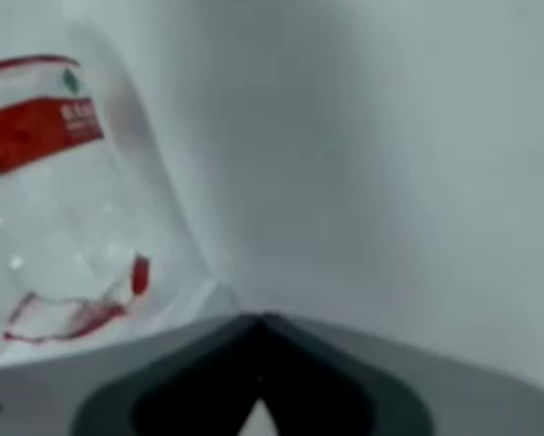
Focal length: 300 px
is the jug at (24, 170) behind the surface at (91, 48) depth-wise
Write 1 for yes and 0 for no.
0
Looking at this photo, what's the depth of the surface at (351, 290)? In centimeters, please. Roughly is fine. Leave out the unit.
41
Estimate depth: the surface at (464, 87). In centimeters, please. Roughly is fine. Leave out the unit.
27
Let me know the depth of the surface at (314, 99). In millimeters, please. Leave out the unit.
314
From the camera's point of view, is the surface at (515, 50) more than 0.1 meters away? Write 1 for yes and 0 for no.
1
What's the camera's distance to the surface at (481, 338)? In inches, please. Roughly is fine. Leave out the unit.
16
